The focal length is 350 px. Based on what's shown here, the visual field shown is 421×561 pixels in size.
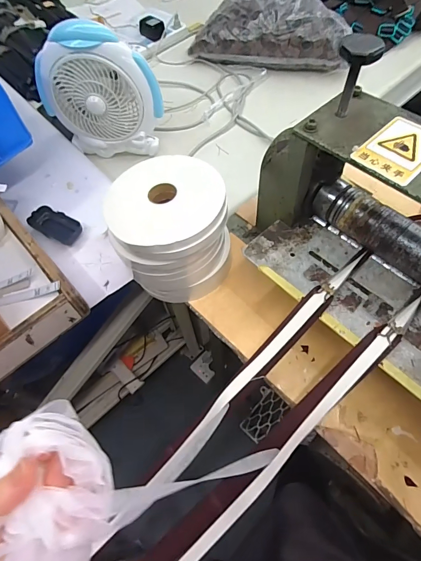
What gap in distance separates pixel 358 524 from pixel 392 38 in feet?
3.98

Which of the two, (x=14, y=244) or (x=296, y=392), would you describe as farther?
(x=14, y=244)

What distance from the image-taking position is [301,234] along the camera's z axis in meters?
0.51

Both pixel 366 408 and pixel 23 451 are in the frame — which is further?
pixel 366 408

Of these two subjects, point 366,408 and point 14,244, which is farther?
point 14,244

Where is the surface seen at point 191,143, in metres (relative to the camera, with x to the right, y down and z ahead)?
(-0.046, -0.336, 0.853)

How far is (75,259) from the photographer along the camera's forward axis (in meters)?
0.64

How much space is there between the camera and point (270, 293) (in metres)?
0.56

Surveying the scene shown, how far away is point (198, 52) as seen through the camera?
39.90 inches

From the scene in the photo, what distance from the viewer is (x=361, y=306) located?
44.2 cm

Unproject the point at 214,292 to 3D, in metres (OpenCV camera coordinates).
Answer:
(0.006, 0.019, 0.574)

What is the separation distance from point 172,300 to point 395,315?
0.32 meters

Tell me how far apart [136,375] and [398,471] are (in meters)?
0.77

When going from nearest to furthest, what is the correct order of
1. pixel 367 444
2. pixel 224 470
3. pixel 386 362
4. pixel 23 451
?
1. pixel 23 451
2. pixel 224 470
3. pixel 386 362
4. pixel 367 444

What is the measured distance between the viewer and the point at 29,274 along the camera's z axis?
22.15 inches

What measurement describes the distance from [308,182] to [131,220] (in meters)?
0.24

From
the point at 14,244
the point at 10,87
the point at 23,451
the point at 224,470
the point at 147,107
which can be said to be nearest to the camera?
the point at 23,451

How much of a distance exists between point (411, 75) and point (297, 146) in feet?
2.77

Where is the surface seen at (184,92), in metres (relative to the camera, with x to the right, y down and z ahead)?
(-0.073, -0.524, 0.965)

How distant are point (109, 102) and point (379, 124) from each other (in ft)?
1.78

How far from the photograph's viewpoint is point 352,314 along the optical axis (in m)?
0.44

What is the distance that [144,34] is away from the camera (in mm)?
1065

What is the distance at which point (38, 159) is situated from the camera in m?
0.78
